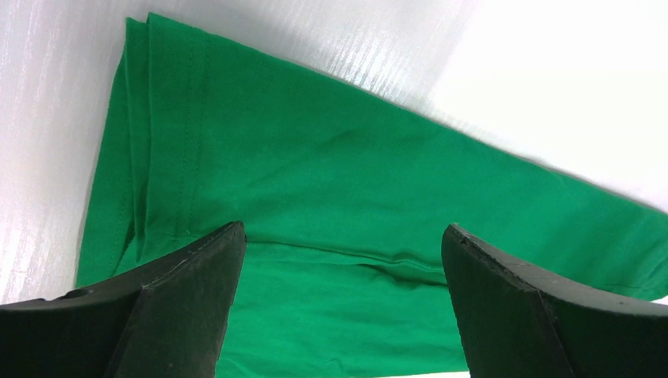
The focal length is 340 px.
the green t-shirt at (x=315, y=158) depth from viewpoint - 185mm
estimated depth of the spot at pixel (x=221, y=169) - 172mm
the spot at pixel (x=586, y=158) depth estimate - 255mm
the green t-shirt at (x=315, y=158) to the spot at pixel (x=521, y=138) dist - 141mm
